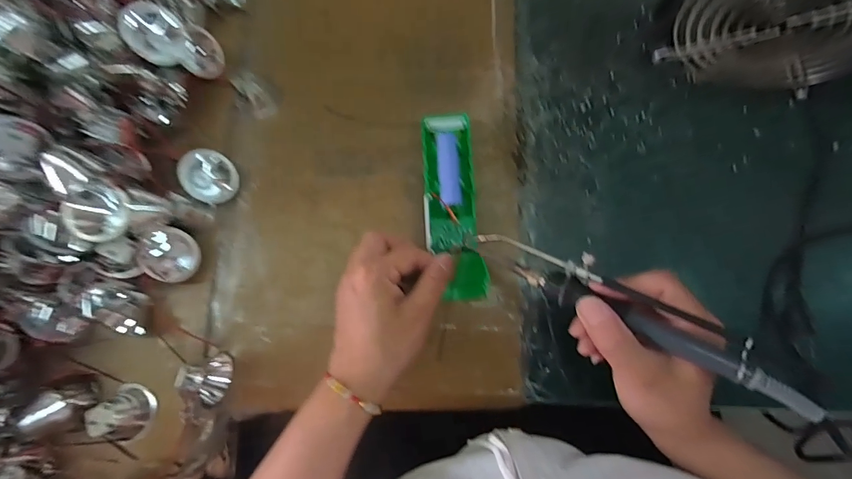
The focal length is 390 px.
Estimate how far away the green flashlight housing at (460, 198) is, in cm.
31.7
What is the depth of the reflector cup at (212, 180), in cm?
33.8
